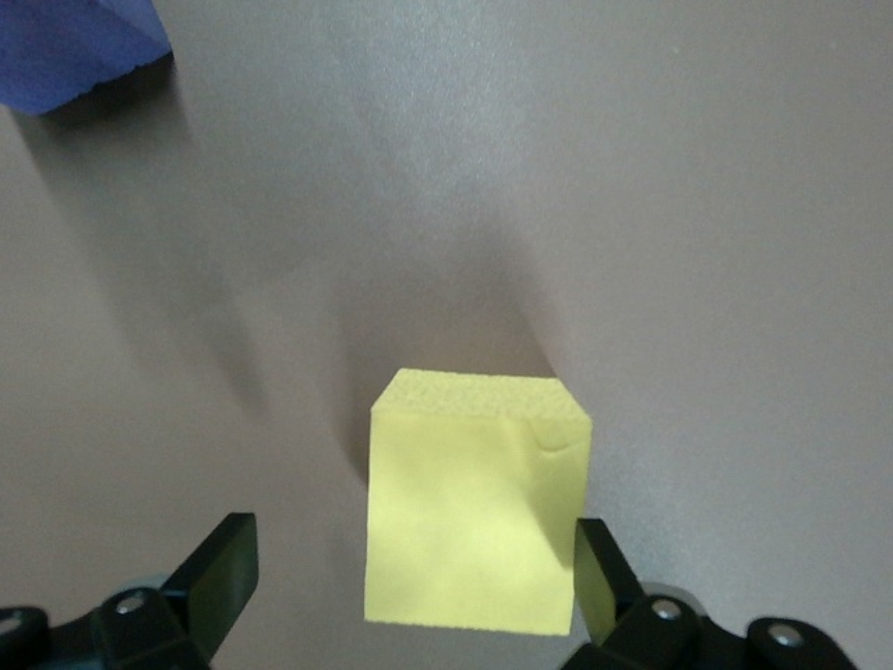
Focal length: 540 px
For a person standing opposite the camera and facing it, which side of the yellow block at (479, 461) is the purple block at (63, 48) on from their point of view, right or left?
right

To narrow the gap between the yellow block at (479, 461) and the purple block at (63, 48) by nudging only the purple block at (63, 48), which side of the purple block at (63, 48) do you touch, left or right, in the camera's view?
left

